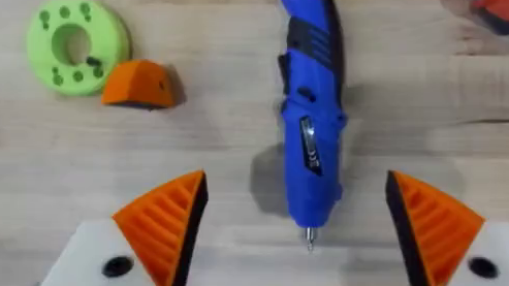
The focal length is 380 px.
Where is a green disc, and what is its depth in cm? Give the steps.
Position in the image: (67, 14)
Edge pixels: (41, 80), (105, 8)
Size in pixels = √((105 - 41)² + (80 - 8)²) = 96 px
True size ≈ 8.8 cm
Distance = focal length · true size / size in pixels = 380 · 8.8 / 96 = 34.8 cm
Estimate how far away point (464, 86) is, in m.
0.34
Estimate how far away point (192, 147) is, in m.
0.36
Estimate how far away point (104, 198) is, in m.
0.37
